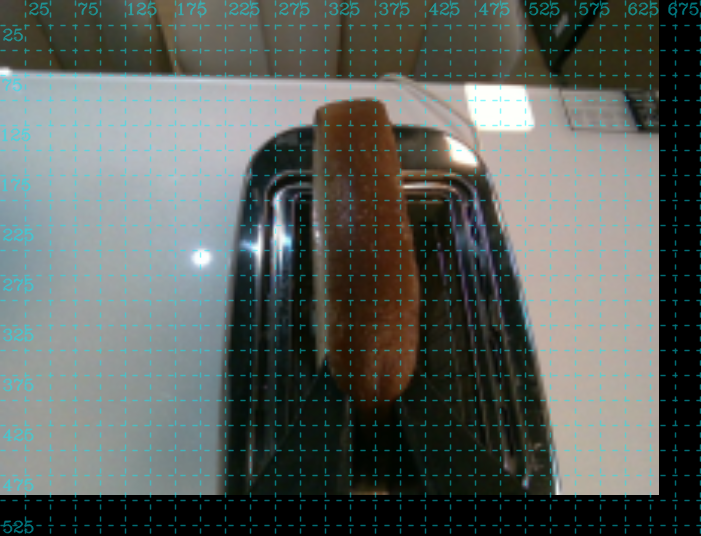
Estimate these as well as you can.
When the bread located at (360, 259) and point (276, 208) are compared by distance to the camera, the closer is the bread located at (360, 259).
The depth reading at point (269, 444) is 178 mm.
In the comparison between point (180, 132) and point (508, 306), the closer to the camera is point (508, 306).
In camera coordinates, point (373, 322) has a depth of 78 mm.
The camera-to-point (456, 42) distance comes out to 608 mm.
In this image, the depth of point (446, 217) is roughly 244 mm.
